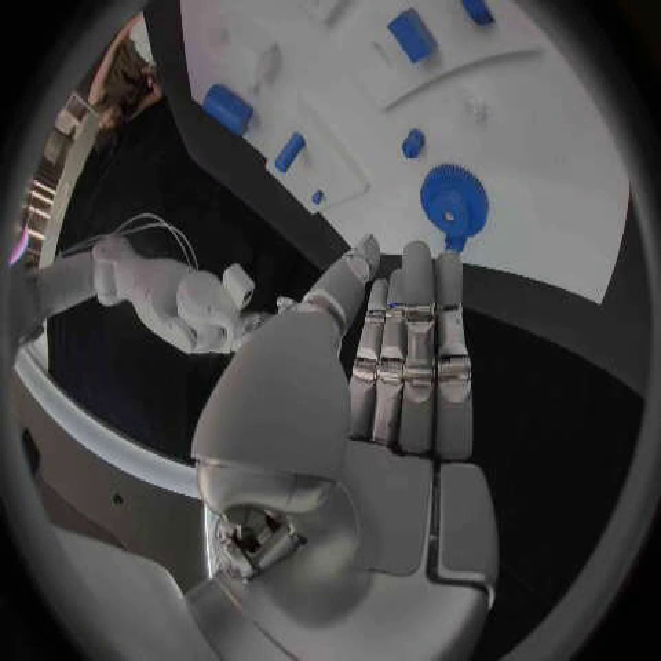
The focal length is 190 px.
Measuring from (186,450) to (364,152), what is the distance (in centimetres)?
202.8

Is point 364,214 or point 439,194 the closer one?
point 439,194

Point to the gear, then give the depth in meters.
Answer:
[452,205], 0.113 meters

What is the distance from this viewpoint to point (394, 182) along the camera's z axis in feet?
0.53

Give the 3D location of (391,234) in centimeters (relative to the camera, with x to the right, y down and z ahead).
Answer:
(8.0, -10.5, 23.4)

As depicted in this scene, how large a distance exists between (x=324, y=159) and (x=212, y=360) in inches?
50.12

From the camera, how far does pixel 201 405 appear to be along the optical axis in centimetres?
116.1

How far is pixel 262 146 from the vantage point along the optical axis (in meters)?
0.22

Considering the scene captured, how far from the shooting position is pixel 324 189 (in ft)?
0.75

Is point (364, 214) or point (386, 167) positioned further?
point (364, 214)

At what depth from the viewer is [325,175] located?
0.20m

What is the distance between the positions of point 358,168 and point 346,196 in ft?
0.16

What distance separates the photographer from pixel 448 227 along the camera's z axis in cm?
13.0

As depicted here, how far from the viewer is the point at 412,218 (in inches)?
7.29

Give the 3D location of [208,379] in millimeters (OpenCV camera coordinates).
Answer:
(-910, 287, 1171)

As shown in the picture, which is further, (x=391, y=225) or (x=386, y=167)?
(x=391, y=225)

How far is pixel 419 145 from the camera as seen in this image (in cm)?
10.3

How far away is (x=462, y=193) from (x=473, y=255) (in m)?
0.08
